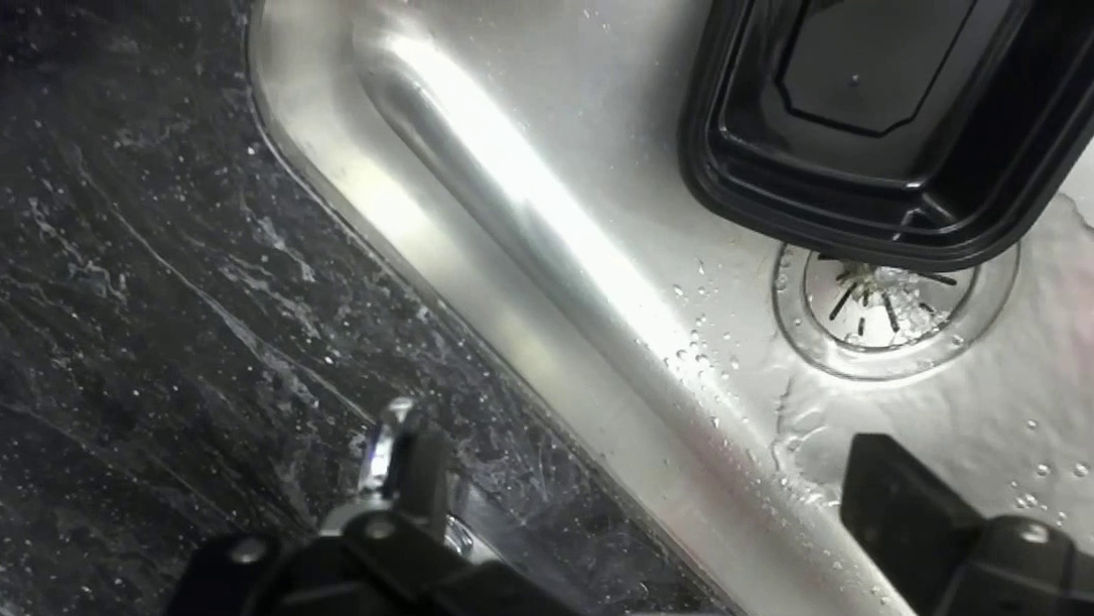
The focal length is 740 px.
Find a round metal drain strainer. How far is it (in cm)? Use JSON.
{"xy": [873, 321], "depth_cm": 37.7}
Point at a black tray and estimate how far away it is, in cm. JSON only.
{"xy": [892, 119], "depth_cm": 32.5}
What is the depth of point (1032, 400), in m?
0.384
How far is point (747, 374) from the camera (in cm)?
38.8
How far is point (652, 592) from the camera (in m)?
0.278
